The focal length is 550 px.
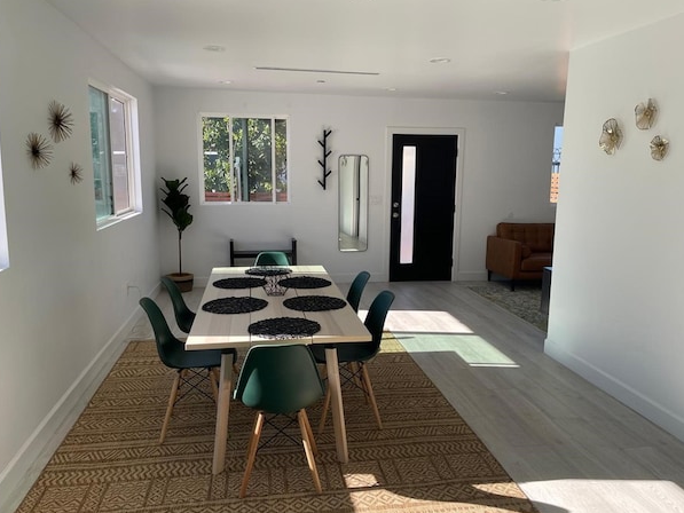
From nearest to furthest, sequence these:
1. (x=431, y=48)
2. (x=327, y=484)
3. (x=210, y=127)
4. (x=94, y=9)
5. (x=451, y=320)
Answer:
1. (x=327, y=484)
2. (x=94, y=9)
3. (x=431, y=48)
4. (x=451, y=320)
5. (x=210, y=127)

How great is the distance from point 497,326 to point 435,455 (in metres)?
2.78

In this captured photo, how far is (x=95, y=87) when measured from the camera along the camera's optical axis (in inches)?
178

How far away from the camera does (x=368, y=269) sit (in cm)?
781

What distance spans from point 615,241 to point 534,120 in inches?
169

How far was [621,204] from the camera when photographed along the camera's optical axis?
12.5ft

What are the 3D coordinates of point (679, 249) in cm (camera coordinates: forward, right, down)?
(327, 202, -4)

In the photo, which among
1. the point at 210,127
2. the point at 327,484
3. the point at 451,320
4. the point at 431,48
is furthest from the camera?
the point at 210,127

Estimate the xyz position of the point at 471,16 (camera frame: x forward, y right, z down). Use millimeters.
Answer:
(3380, 792, -1467)

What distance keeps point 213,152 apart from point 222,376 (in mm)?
4916

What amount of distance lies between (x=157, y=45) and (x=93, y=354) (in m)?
2.44

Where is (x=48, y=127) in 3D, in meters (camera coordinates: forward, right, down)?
(3.30, -1.73, -0.76)

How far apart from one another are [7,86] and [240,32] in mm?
1640

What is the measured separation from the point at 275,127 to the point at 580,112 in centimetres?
410

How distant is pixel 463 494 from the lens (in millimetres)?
2686

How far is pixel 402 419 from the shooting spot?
3.49 meters

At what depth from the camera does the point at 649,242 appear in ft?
11.6

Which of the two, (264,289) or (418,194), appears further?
(418,194)

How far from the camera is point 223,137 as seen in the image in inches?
284

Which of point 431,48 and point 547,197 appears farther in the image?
point 547,197

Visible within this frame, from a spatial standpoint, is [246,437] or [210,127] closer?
[246,437]

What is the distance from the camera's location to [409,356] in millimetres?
4679

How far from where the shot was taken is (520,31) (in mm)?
3718
